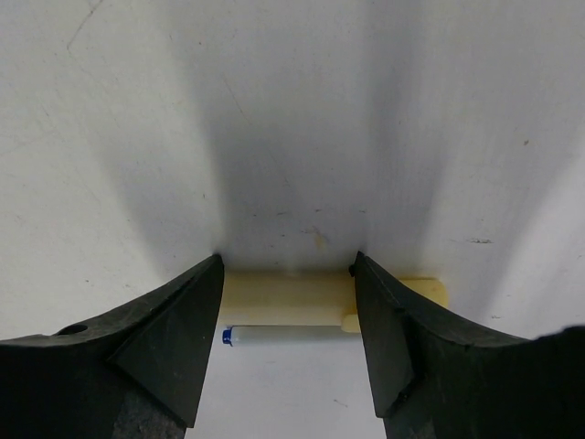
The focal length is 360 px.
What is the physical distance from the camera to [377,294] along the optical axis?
10.6 centimetres

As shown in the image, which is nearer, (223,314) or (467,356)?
(467,356)

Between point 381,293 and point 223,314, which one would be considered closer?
point 381,293

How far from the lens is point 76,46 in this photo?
0.09 meters

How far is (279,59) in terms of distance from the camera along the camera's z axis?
0.301ft

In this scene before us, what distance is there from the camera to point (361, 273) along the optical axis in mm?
131

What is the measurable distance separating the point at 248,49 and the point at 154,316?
7.0 cm

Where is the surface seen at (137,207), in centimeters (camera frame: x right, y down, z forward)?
(-5.8, -0.4, 12.8)

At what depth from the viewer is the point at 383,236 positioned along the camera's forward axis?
13.7 centimetres

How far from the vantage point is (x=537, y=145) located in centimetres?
10.9

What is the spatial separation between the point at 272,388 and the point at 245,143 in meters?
0.19

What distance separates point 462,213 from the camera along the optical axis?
0.13 m

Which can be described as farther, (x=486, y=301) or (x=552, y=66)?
(x=486, y=301)

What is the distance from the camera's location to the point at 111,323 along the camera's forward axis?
80mm

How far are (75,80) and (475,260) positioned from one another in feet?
0.50

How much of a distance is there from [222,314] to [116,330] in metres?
0.08

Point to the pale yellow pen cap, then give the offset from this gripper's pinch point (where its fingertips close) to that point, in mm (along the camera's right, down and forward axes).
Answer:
(288, 297), offset (1, 15, 1)

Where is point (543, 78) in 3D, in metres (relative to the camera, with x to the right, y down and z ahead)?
(0.065, -0.037, 0.094)
